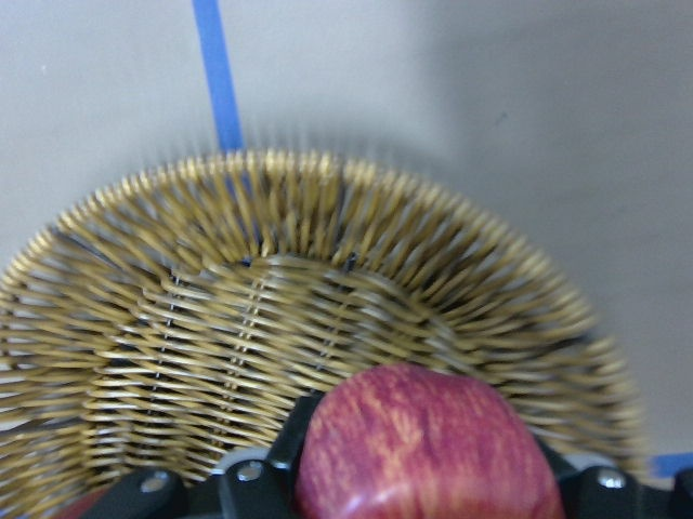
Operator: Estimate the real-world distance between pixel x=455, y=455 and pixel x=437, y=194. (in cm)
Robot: 8.3 cm
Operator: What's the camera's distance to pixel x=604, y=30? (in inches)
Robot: 7.0 in
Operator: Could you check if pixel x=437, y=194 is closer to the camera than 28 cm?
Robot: yes
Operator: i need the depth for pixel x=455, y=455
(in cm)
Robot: 10.1 cm
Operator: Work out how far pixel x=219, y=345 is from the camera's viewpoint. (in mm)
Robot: 200 mm
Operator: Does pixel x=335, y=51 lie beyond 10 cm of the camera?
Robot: yes
